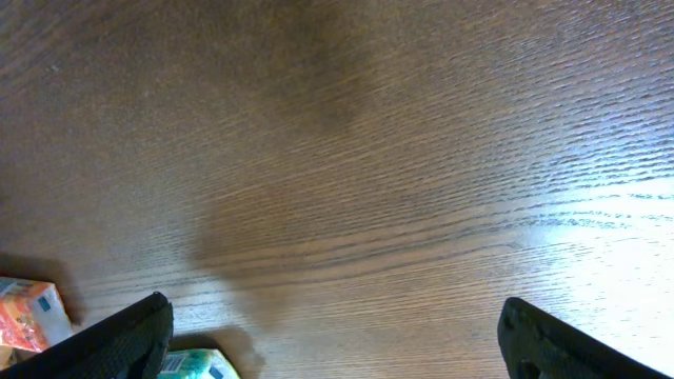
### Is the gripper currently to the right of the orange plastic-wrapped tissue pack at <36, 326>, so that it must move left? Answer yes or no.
Yes.

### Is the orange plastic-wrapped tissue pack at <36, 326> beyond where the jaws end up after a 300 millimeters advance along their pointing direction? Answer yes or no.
No.

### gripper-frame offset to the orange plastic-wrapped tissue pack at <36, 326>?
228 millimeters to the left, 133 millimeters down and 118 millimeters forward.

